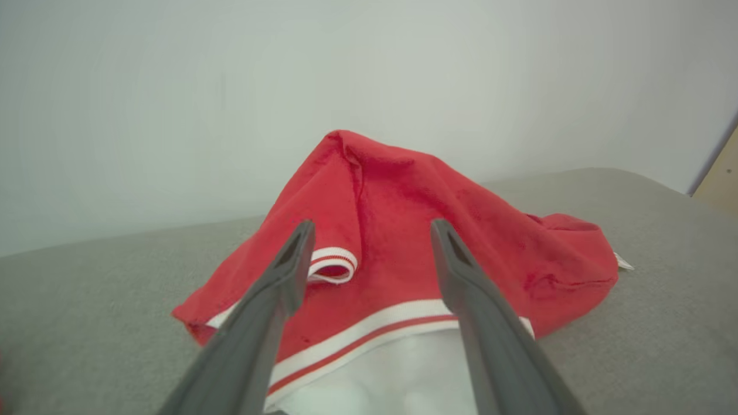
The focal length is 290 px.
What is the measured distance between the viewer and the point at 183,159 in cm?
43.5

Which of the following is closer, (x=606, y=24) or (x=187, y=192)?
(x=187, y=192)

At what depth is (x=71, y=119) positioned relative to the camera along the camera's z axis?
0.368 meters

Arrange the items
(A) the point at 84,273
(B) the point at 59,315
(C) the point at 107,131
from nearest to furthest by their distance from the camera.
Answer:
(B) the point at 59,315 < (A) the point at 84,273 < (C) the point at 107,131

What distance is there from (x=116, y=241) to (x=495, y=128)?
644 millimetres

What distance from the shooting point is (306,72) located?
1.435 feet

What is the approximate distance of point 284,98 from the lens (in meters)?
0.442

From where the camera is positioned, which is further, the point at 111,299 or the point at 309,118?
the point at 309,118

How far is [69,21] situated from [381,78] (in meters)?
0.410

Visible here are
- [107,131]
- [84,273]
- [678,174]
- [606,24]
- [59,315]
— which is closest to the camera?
[59,315]

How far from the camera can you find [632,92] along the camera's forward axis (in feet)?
2.163

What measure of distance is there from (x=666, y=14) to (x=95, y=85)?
41.85 inches

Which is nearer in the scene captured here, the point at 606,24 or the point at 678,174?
the point at 606,24

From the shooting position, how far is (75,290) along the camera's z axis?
0.244 m

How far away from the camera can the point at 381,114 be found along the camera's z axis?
50.2cm

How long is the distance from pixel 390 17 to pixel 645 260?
47.4 cm

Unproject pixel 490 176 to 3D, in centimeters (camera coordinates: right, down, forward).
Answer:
(27.2, -7.0, 64.0)

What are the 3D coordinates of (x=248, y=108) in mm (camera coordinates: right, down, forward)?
(-181, -149, 433)

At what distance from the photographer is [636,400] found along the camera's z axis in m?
0.183

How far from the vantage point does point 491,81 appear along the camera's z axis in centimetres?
53.9

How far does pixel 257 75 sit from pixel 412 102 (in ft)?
0.839

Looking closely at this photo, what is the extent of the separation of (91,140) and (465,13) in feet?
1.954

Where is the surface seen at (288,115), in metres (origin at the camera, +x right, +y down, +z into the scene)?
(-0.128, -0.145, 0.456)
